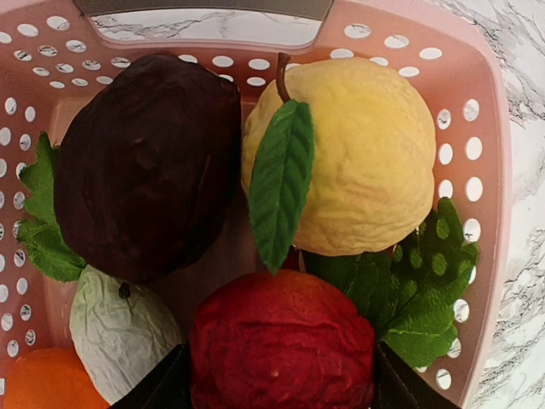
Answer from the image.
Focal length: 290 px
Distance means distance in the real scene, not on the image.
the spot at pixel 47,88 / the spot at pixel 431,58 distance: 17.7cm
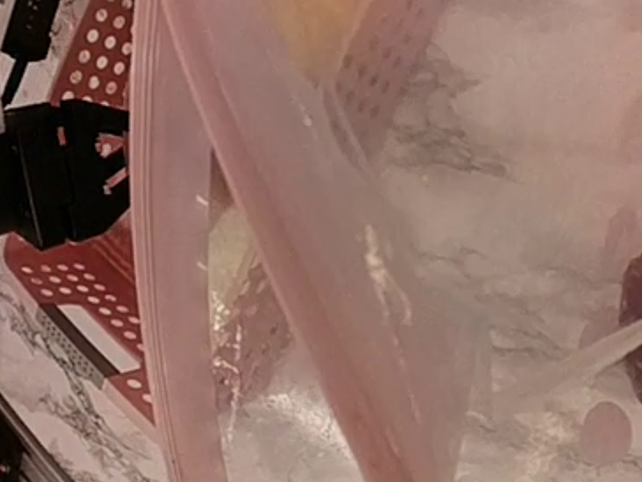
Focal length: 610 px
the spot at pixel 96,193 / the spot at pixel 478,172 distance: 19.5cm
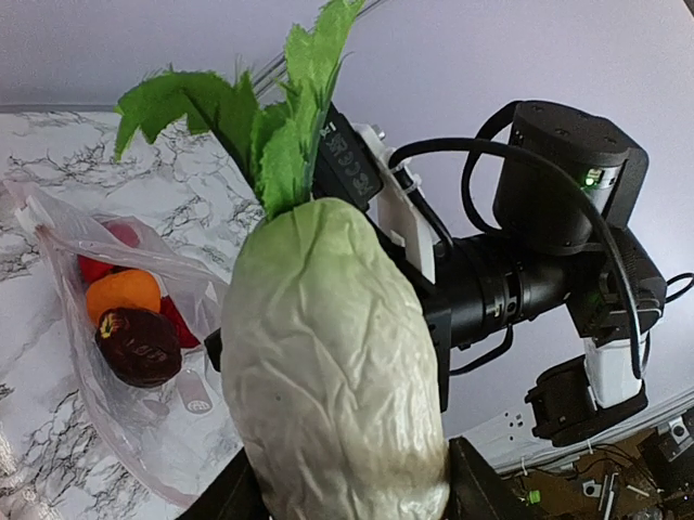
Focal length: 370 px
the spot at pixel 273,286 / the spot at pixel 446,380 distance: 11.0cm
